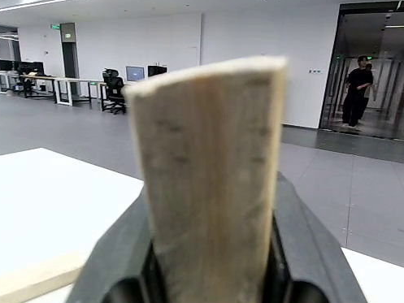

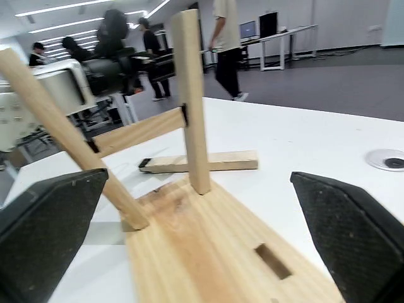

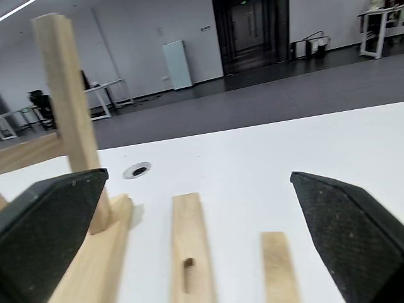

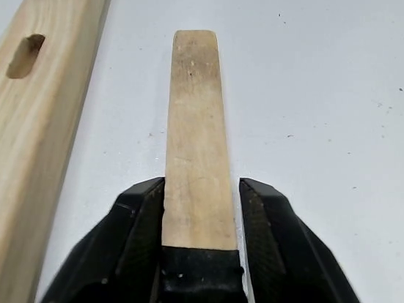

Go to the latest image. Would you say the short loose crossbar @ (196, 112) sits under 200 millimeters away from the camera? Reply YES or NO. YES
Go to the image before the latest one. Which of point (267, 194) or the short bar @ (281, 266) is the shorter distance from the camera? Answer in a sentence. Between point (267, 194) and the short bar @ (281, 266), the lens is nearest to the short bar @ (281, 266).
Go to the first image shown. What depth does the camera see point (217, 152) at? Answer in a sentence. From the lens, point (217, 152) is about 48 millimeters away.
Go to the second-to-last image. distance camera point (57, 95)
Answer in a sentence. The scene depth at point (57, 95) is 166 millimeters.
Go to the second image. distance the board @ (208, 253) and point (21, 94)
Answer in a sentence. The distance from the board @ (208, 253) to point (21, 94) is 218 millimeters.
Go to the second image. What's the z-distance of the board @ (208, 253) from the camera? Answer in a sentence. The board @ (208, 253) sits 191 millimeters from the camera.
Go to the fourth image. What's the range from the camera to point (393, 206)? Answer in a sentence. The distance between the lens and point (393, 206) is 95 millimeters.
